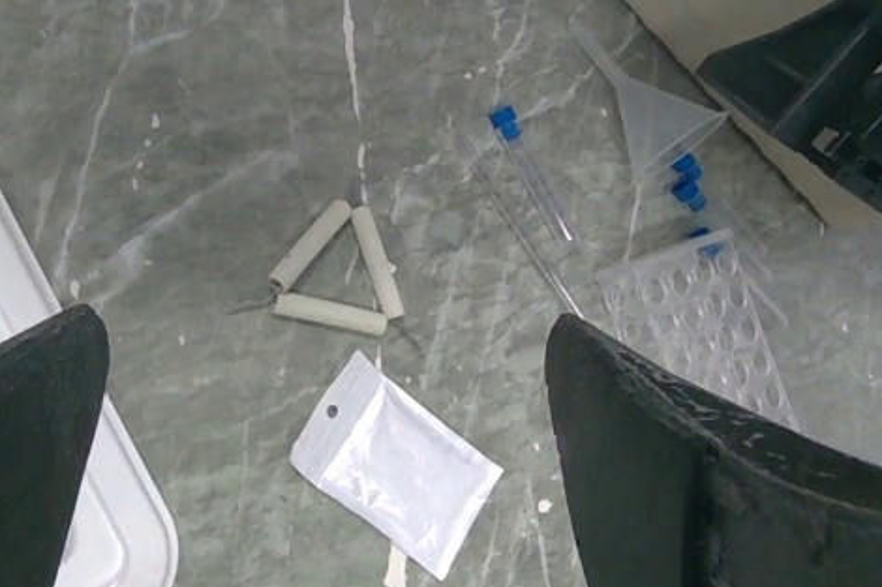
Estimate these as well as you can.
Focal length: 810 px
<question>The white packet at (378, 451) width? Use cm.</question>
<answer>5.6 cm</answer>
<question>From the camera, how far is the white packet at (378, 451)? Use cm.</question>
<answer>36.8 cm</answer>
